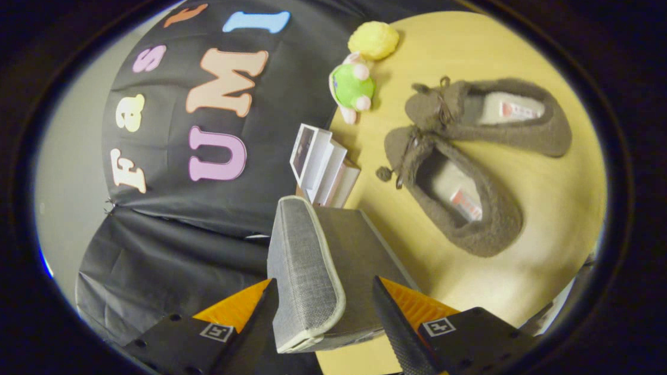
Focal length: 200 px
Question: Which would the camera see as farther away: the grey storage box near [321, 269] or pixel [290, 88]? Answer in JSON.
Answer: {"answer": "pixel [290, 88]"}

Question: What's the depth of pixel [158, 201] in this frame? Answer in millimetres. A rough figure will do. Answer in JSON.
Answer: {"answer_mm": 873}

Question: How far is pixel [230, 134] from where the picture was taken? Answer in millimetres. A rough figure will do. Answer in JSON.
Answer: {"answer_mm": 835}

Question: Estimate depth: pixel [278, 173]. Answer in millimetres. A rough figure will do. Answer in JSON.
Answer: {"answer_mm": 998}

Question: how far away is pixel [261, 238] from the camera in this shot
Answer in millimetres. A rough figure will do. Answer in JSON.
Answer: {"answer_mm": 1079}

